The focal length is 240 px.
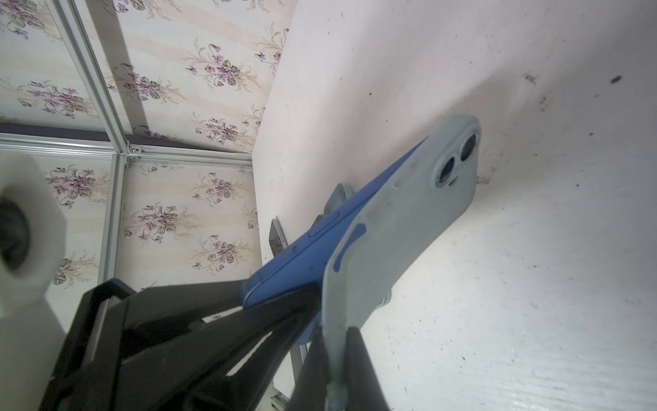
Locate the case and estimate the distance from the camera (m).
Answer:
(404, 214), 0.111 m

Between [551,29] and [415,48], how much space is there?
104mm

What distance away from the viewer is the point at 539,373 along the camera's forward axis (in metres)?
0.14

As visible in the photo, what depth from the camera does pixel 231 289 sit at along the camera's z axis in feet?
0.38

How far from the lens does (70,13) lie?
0.43 m

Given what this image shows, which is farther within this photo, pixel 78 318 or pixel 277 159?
pixel 277 159

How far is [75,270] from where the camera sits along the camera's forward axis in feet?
2.05

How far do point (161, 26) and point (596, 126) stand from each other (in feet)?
2.38

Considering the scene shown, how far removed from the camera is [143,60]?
1.932ft

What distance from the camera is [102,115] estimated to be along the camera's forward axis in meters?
0.61

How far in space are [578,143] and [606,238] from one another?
0.05m

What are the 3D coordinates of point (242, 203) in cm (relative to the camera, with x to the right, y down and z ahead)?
(-31.3, -0.5, 87.7)

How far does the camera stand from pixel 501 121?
15.3 cm

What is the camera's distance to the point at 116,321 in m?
0.10

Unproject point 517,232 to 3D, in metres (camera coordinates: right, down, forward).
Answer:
(0.119, 0.016, 0.146)

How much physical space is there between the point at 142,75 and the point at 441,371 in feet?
2.75

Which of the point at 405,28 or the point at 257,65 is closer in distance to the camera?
the point at 405,28

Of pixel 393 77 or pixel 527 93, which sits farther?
pixel 393 77
